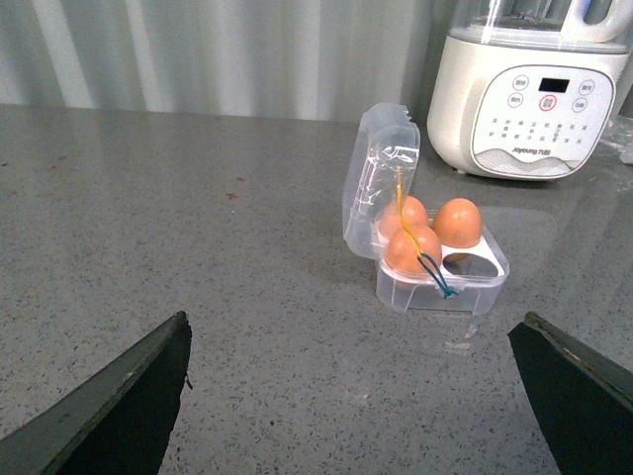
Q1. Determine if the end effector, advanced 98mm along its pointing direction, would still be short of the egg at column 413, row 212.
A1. Yes

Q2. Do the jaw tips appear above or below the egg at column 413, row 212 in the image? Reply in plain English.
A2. In the image, the jaw tips are below the egg at column 413, row 212.

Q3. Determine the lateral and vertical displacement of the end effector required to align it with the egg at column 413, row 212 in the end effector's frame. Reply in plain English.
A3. The sideways and vertical offset from the gripper's axis to the egg at column 413, row 212 is 72mm right and 71mm down.

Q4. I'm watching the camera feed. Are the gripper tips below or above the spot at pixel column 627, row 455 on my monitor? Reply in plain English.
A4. The gripper tips appear above the spot at pixel column 627, row 455 in the camera image.

